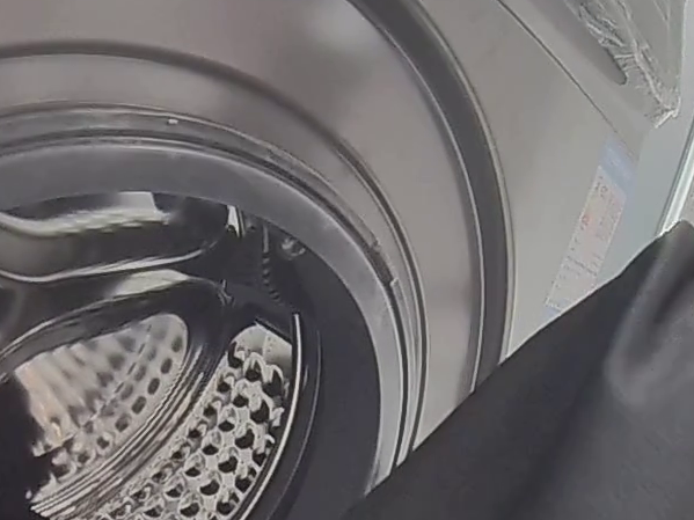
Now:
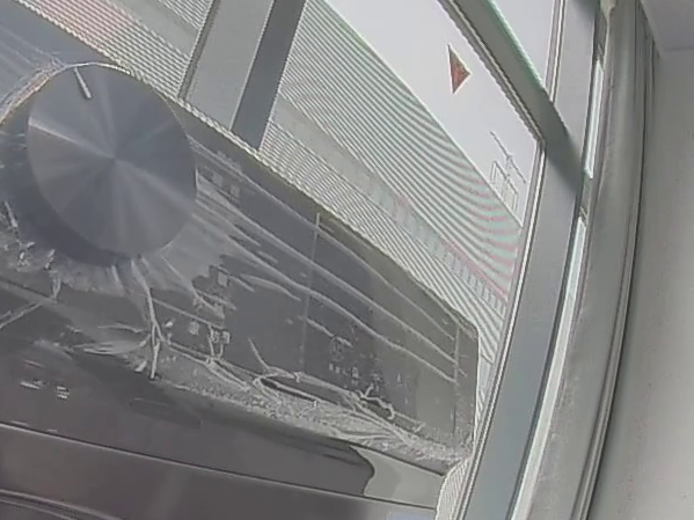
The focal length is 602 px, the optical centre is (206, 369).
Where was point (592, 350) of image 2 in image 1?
out of view
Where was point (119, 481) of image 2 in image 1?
out of view
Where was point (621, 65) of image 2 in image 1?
out of view
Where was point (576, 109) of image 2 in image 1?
out of view
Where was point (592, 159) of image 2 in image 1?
out of view
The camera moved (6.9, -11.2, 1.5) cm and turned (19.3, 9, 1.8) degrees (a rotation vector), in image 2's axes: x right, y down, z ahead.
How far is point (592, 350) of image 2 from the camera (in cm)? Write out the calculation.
Same point in image 1: out of view, so can't triangulate
Depth by eye ~ 185.7 cm
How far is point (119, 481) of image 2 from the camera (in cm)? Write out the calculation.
Same point in image 1: out of view, so can't triangulate
Depth by eye ~ 20.5 cm
